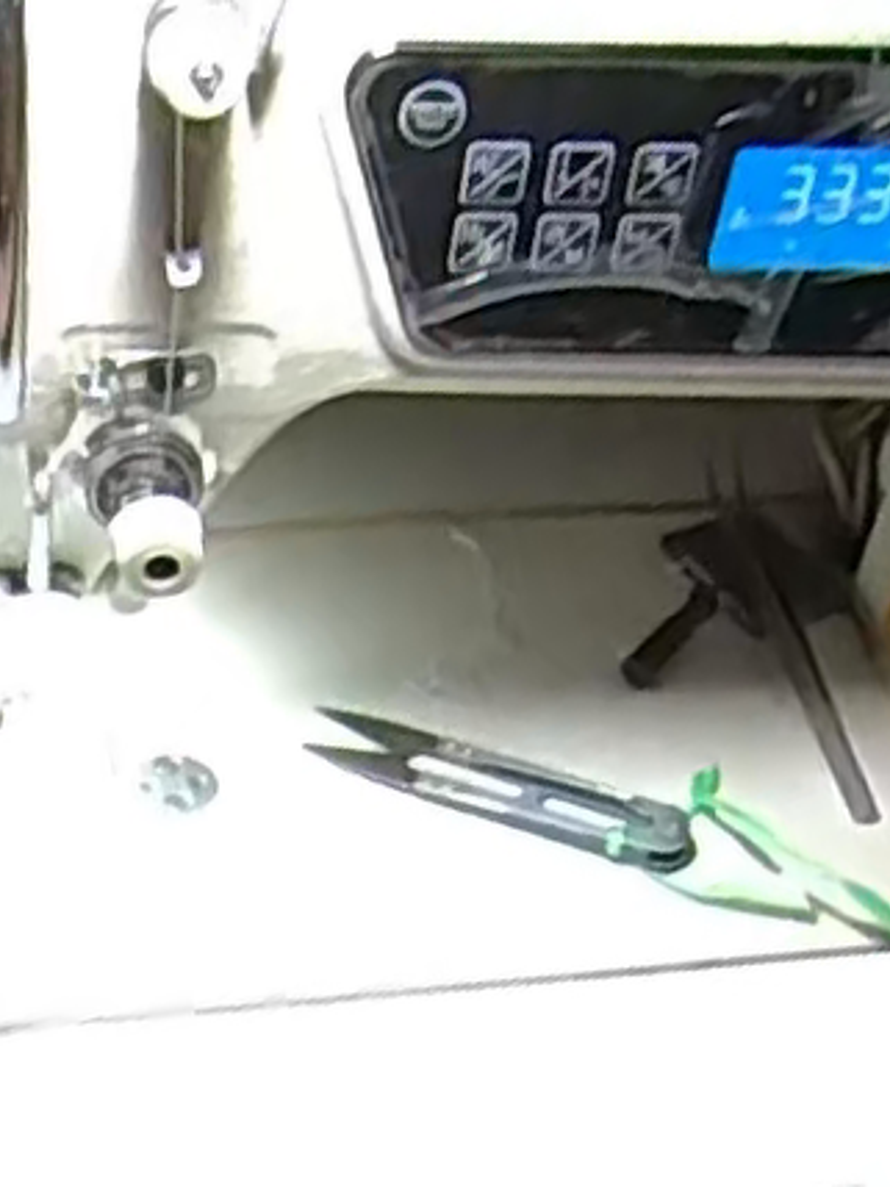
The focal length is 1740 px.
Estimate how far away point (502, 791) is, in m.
0.449
